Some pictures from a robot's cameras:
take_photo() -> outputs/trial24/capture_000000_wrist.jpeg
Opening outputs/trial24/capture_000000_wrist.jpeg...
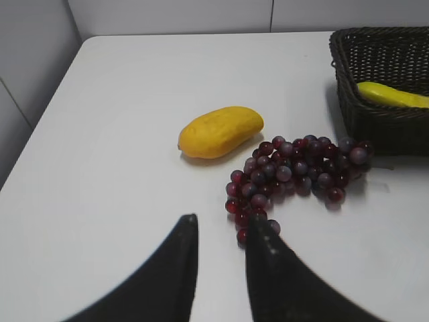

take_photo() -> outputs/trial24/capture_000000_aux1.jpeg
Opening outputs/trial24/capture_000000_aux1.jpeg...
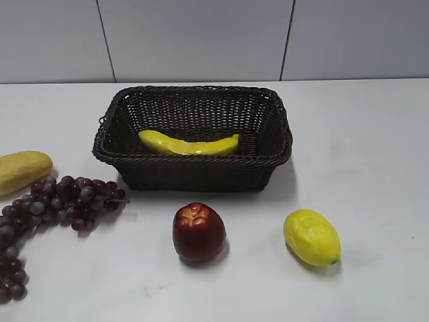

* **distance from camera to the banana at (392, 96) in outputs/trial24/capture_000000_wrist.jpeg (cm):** 46.3
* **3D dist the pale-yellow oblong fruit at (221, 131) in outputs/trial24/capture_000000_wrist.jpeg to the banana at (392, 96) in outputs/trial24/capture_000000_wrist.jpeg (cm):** 24.9
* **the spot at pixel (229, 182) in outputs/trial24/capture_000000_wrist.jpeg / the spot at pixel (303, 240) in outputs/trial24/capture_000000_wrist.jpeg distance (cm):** 10.6
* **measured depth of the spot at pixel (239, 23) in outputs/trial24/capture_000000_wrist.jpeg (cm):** 68.1
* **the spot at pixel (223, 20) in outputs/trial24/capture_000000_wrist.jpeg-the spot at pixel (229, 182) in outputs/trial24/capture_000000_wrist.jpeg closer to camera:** spot at pixel (229, 182) in outputs/trial24/capture_000000_wrist.jpeg
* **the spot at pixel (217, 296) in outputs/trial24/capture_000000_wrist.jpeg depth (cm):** 32.6
